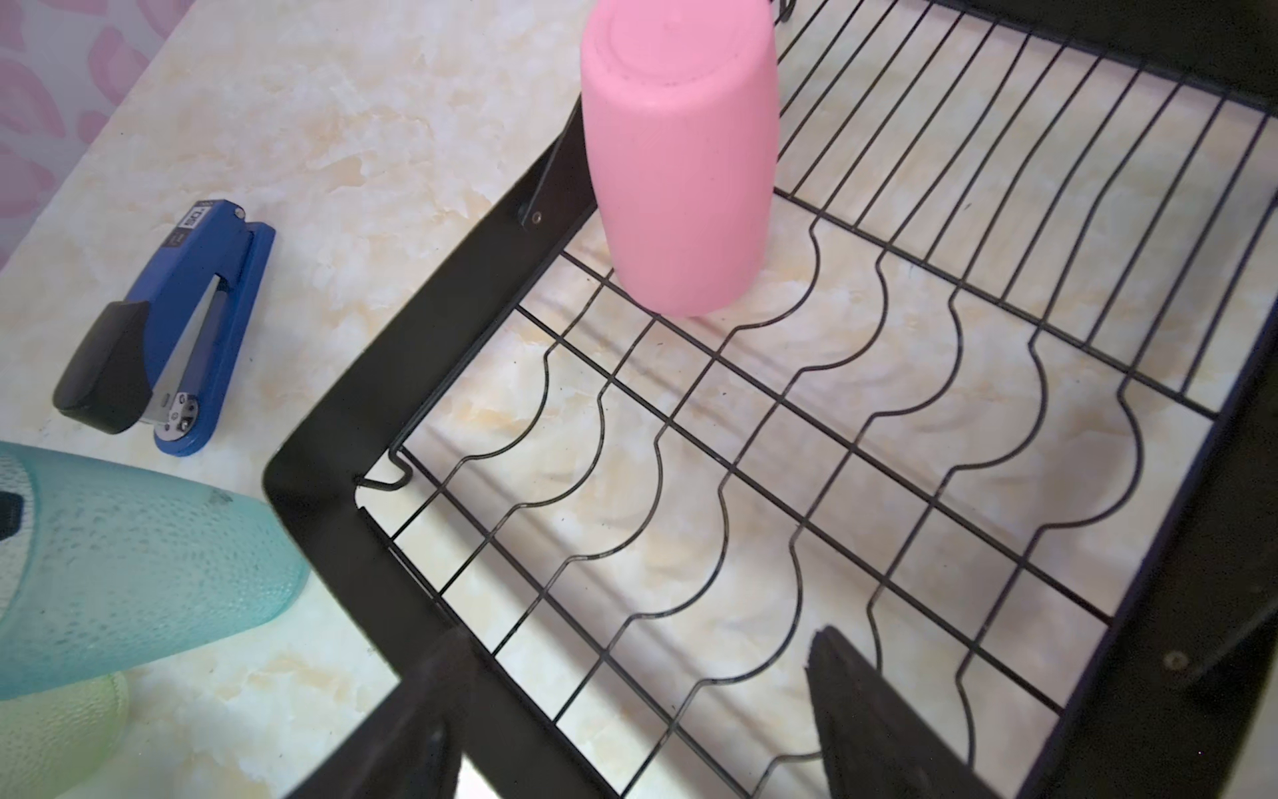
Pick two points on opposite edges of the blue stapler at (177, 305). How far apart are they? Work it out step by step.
True size ≈ 14.1 cm
Edge pixels: (126, 429), (221, 200)
Apparent size = √((221 − 126)² + (429 − 200)²) = 248 px
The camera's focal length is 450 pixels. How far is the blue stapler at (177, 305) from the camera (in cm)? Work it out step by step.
Distance from the camera = focal length × true size / apparent size = 450 × 14.1 / 248 = 25.6 cm
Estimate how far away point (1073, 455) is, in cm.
18.1
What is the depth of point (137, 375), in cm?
24.1
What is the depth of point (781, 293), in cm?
21.9
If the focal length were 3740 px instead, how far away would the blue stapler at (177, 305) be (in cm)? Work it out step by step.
Distance from the camera = focal length × true size / apparent size = 3740 × 14.1 / 248 = 212.6 cm
